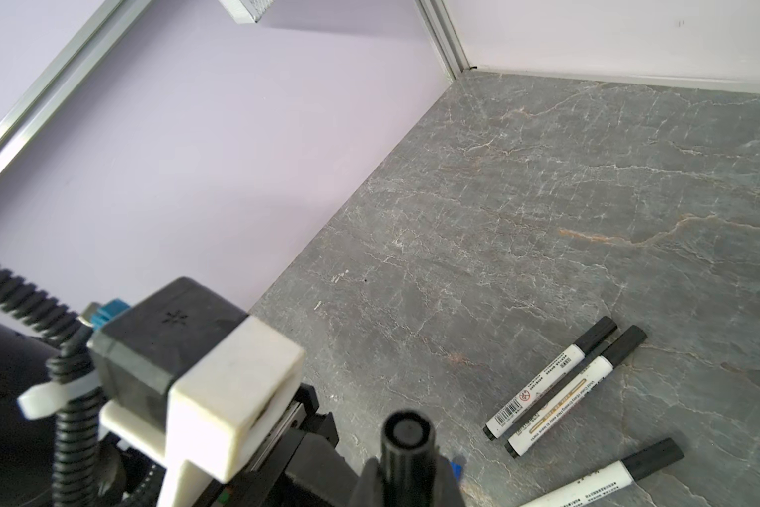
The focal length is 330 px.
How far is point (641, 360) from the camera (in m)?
0.26
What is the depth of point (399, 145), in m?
0.64
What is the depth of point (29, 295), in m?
0.10
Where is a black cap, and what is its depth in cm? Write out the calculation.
Location: (660, 454)
Opposite edges: (628, 470), (677, 446)
Size in pixels = √((677 − 628)² + (470 − 446)²) = 55 px
Real size ≈ 3.4 cm
Depth = focal length × real size ÷ size in pixels = 330 × 3.4 ÷ 55 = 20.4 cm
